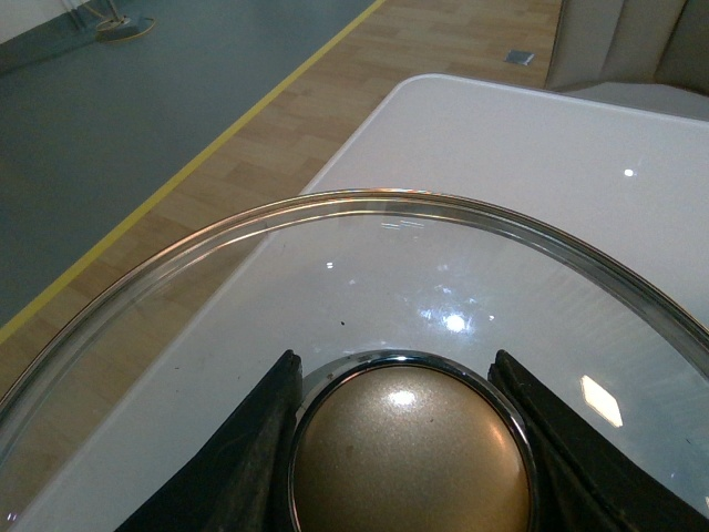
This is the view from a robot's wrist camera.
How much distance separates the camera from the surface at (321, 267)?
~18.8 centimetres
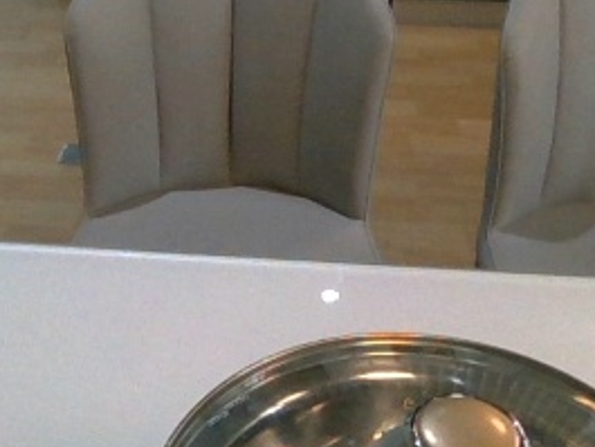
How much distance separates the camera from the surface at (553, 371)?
~44.1 centimetres
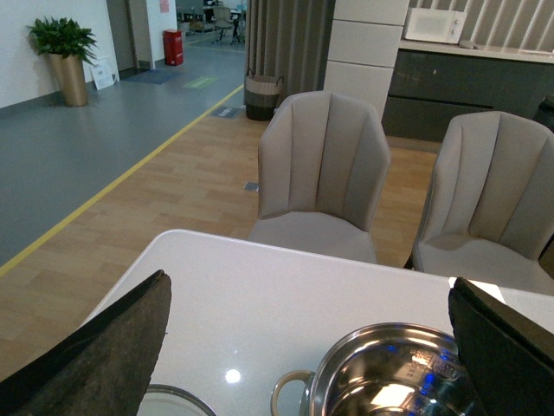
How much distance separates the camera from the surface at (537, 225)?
~119.0 centimetres
